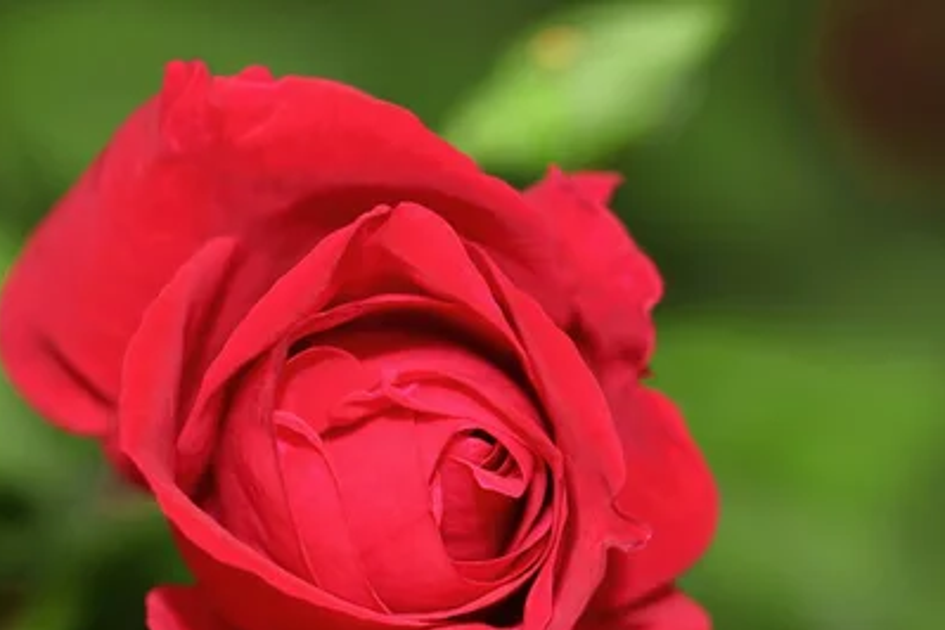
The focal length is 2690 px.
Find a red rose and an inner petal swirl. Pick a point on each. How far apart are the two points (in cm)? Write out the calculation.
Red rose: pixel (375, 420), depth ≈ 22.6 cm
Inner petal swirl: pixel (391, 467), depth ≈ 22.4 cm
Gap in the image plane ≈ 0.4 cm
Depth gap = 22.6 − 22.4 = 0.2 cm
Distance = √(gap in the image plane² + depth gap²) = √(0.4² + 0.2²) = 0.4 cm
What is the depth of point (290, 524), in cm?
22.2
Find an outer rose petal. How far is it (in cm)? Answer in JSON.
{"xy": [221, 190], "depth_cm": 23.1}
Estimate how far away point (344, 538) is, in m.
0.220
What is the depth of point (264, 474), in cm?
22.3
